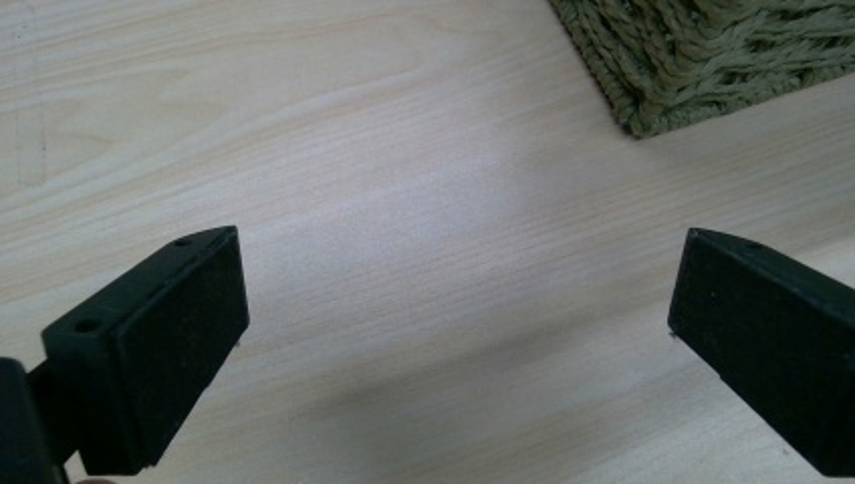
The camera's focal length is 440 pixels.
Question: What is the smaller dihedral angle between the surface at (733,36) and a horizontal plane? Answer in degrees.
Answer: 88°

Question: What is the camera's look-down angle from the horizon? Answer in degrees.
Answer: 71°

